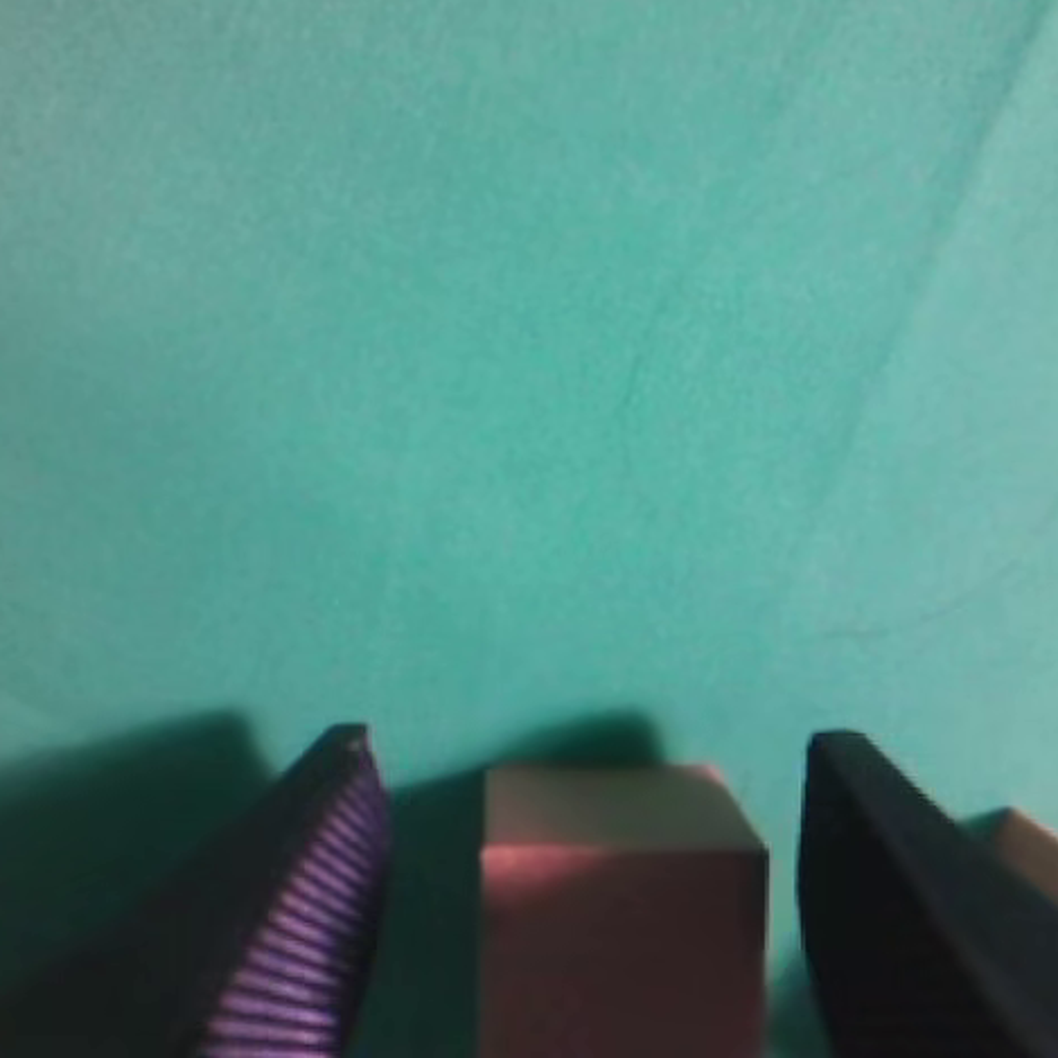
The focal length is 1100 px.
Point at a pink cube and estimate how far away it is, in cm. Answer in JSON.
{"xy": [626, 876], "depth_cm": 11.5}
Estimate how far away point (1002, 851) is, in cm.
14.8
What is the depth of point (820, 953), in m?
0.11
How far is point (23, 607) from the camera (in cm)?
14.0
